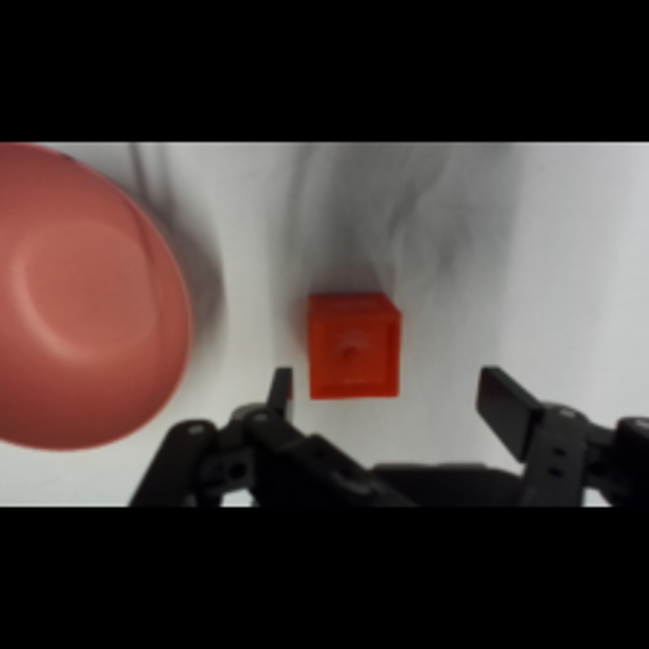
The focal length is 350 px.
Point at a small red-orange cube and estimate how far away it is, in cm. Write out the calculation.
Location: (352, 346)
Endpoints: (308, 346), (398, 346)
Size in pixels = 398 - 308 = 90 px
Real size ~ 5.2 cm
Depth = focal length * real size / size in pixels = 350 * 5.2 / 90 = 20.2 cm
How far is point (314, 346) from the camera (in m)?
0.20
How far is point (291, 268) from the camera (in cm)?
24.0
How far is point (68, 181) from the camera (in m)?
0.20
